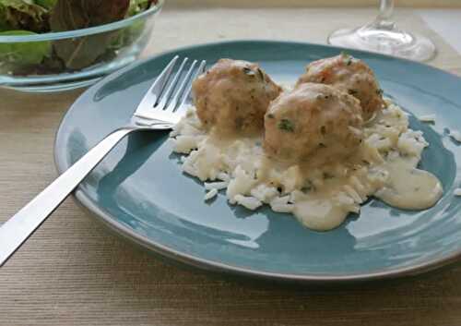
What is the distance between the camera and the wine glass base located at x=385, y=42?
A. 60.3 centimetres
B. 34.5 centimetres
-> A. 60.3 centimetres
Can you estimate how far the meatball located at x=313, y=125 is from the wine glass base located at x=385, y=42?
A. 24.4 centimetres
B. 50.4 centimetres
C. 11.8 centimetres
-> A. 24.4 centimetres
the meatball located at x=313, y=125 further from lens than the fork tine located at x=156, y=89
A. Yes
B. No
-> B. No
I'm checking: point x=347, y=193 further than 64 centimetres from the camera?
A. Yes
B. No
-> B. No
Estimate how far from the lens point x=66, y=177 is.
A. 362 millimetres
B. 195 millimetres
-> A. 362 millimetres
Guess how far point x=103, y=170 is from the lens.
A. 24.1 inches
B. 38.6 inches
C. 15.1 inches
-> C. 15.1 inches
